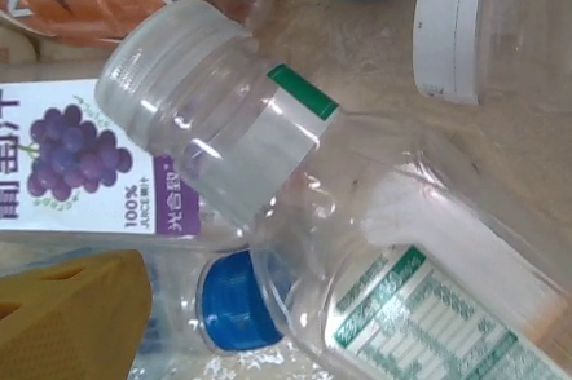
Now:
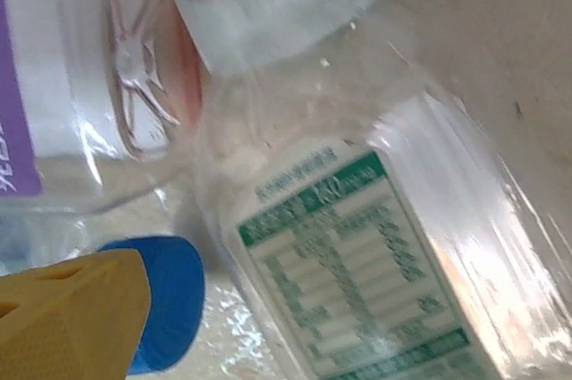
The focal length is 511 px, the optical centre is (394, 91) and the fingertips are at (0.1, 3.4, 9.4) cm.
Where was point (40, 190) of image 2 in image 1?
[198, 232]
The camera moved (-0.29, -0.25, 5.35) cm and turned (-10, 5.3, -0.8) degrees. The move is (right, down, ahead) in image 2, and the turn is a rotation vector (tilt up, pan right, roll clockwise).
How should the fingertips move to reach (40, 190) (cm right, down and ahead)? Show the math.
Same point in image 1: (198, 232)
Lens distortion: small
Corrected for the turn = (198, 232) rotated by (10, -5.3, 0.8) degrees = (148, 140)
Shift in x = 148 − 40 = 108 px
Pixels from centre = 148 − 394 = -246 px
Depth = (focal length × move right − pixels from centre × move ahead) ÷ shift = (511 × (-0.29) − (-246) × 5.35) ÷ 108 = (-148.19 − (-1316.1)) ÷ 108 = 1167.91 ÷ 108 = 10.8 cm
Right of the camera = (x − centre x) × depth ÷ focal length = (40 − 394) × 10.8 ÷ 511 = -7.5 cm
Down from the camera = (y − centre y) × depth ÷ focal length = (190 − 91) × 10.8 ÷ 511 = 2.1 cm
Offset = (right, down, depth) − fingertips = (-7.5, 2.1, 10.8) − (0.1, 3.4, 9.4) = (-7.6, -1.3, 1.4) cm
Between the fingers? no
